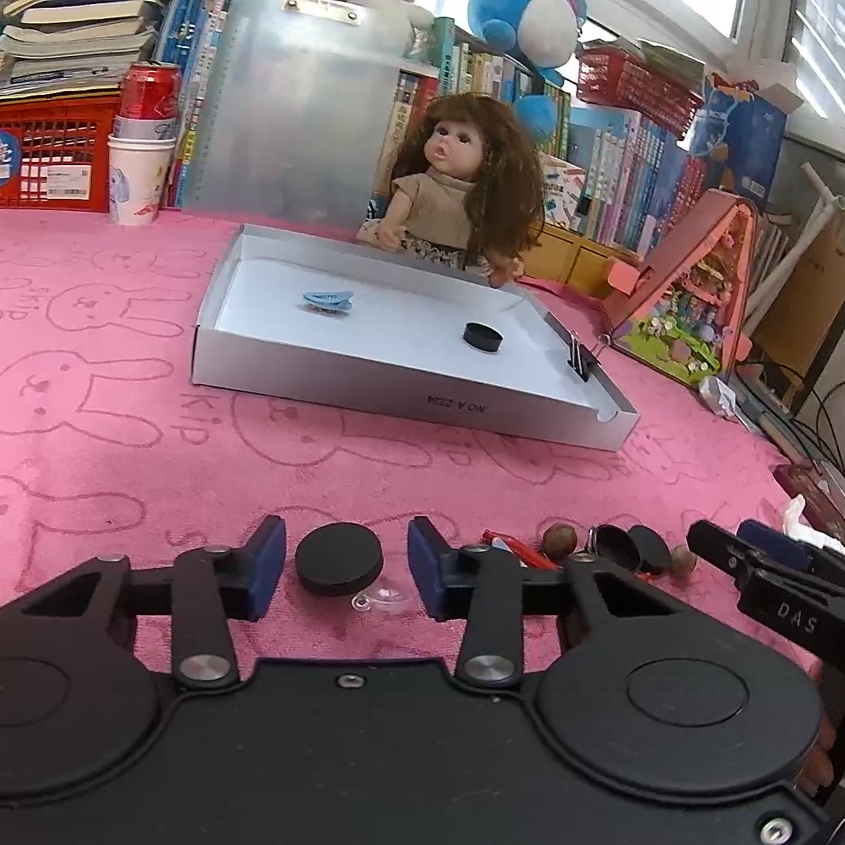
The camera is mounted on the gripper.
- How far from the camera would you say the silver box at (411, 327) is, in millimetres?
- 396 millimetres
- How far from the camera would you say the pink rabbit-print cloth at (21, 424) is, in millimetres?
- 199 millimetres
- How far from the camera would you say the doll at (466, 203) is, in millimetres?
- 498 millimetres
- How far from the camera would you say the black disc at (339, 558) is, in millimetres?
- 176 millimetres
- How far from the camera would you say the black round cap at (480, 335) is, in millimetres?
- 396 millimetres
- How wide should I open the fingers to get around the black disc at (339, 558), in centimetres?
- 3.3 centimetres
